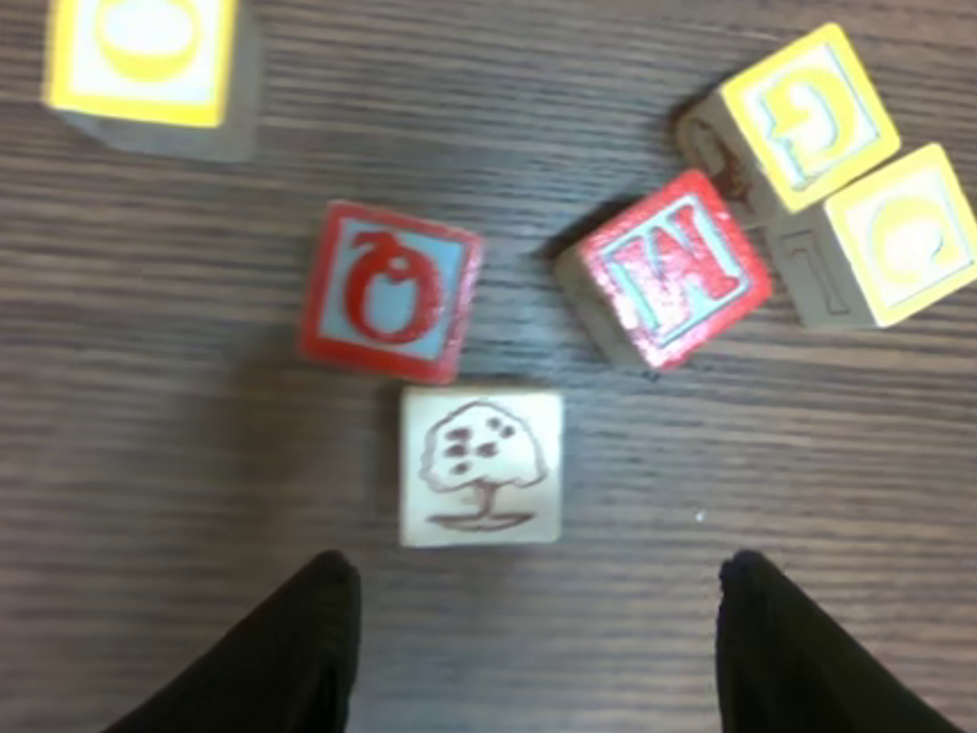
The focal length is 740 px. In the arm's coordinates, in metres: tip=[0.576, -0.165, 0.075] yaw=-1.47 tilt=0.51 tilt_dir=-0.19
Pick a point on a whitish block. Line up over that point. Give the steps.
Whitish block: at (482, 432)
Where the gripper would land: (483, 513)
Error right in the picture ≈ 0.001 m
Error up in the picture ≈ 0.016 m
Picture right, in the arm's axes = (cos(yaw), sin(yaw)) = (cos(-1.47), sin(-1.47)) = (0.101, -0.995)
Picture up, in the arm's axes = (-sin(yaw), cos(yaw)) = (0.995, 0.101)
Move = error right × picture right + error up × picture up = 0.001 × (0.101, -0.995) + 0.016 × (0.995, 0.101) = (0.016, 0.001) m
New position = tip + move = (0.576, -0.165) + (0.016, 0.001) = (0.592, -0.164) m
Distance to move = √(0.016² + 0.001²) = 0.016 m
Lined up before the move (within 0.02 m)? 0.016 < 0.02, so yes
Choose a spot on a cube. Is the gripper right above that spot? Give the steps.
Cube: at (665, 275)
Where the gripper would land: (483, 513)
Error right in the picture ≈ 0.036 m
Error up in the picture ≈ 0.047 m
Picture right, in the arm's axes = (cos(yaw), sin(yaw)) = (cos(-1.47), sin(-1.47)) = (0.101, -0.995)
Picture up, in the arm's axes = (-sin(yaw), cos(yaw)) = (0.995, 0.101)
Move = error right × picture right + error up × picture up = 0.036 × (0.101, -0.995) + 0.047 × (0.995, 0.101) = (0.050, -0.031) m
New position = tip + move = (0.576, -0.165) + (0.050, -0.031) = (0.626, -0.196) m
Distance to move = √(0.050² + (-0.031)²) = 0.059 m
Lined up (within 0.02 m)? 0.059 ≥ 0.02, so no
